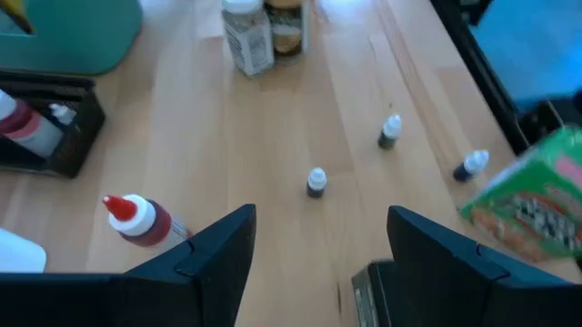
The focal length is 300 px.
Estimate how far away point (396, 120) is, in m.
0.303
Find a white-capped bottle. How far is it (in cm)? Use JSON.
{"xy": [474, 164], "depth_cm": 29.1}
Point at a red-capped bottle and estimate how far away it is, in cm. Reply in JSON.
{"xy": [144, 223], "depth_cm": 21.1}
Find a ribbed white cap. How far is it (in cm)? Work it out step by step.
Position in the image: (318, 180)
Edge pixels: (316, 167), (316, 190)
Span in pixels = 190 - 167 = 23 px
Actual span ≈ 2.3 cm
Distance = focal length * actual span / span in pixels = 300 * 2.3 / 23 = 30.0 cm
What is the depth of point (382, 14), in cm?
45.1
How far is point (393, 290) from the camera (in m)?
0.196
